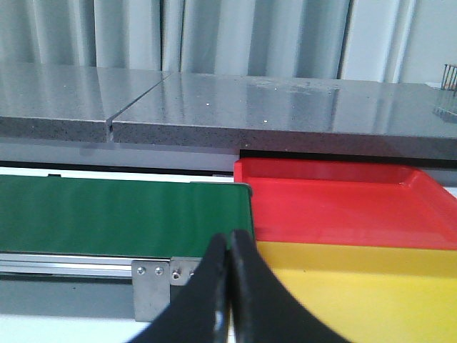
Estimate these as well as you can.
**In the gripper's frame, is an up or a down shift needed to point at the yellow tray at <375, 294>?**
Down.

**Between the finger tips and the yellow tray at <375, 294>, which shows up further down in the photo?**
The yellow tray at <375, 294>.

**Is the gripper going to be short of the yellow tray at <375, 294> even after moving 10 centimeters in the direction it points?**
Yes.

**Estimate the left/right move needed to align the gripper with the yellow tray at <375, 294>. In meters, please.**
0.149 meters to the right.

